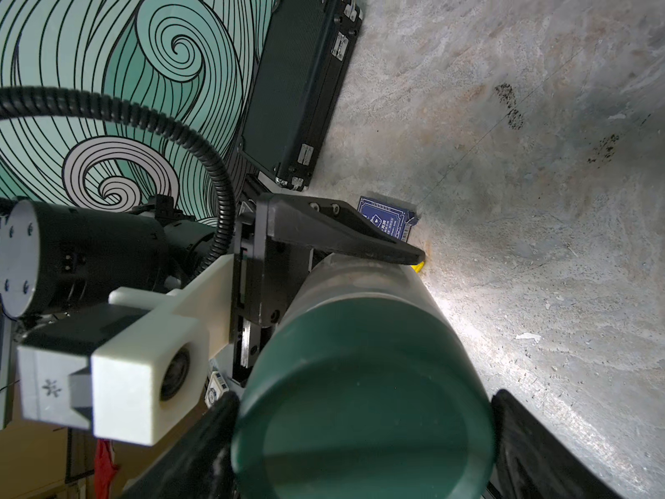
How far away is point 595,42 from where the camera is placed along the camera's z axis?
9.22 inches

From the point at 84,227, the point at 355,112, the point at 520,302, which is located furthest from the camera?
the point at 355,112

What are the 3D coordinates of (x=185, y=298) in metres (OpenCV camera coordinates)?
(-0.062, 0.019, 0.127)

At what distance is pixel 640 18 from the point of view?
212 millimetres

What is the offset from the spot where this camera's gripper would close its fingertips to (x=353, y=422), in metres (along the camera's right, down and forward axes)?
(-0.005, -0.004, -0.016)

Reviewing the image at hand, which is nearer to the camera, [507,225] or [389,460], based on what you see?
[389,460]

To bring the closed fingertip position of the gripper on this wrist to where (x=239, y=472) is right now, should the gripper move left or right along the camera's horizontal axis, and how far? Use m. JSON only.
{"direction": "left", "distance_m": 0.037}

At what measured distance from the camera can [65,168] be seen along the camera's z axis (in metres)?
0.533

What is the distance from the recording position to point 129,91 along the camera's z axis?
1.745 feet

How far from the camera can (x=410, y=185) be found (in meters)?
0.376

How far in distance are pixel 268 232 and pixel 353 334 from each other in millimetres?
86

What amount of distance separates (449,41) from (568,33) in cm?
13.3

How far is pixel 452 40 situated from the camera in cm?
34.0

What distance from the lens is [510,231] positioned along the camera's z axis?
281 millimetres

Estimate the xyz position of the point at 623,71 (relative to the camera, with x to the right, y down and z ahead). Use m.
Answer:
(0.258, -0.148, 0.220)

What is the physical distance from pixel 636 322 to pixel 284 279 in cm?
28.6

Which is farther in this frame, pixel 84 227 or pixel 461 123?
pixel 461 123

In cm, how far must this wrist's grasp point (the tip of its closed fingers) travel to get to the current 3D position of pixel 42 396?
10.0

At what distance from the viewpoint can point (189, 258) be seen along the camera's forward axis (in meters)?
0.204

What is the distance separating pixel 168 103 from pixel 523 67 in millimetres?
598

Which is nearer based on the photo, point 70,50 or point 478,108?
point 478,108

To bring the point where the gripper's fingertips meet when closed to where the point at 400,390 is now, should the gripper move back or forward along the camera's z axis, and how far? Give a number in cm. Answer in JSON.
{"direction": "back", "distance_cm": 1.9}

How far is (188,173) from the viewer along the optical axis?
25.35 inches

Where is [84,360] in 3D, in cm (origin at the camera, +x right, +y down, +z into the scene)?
(-7.4, 3.1, 9.3)

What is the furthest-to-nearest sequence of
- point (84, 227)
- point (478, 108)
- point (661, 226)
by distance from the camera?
point (478, 108) > point (661, 226) > point (84, 227)

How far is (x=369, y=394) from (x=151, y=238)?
0.577 feet

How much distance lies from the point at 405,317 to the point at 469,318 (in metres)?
0.267
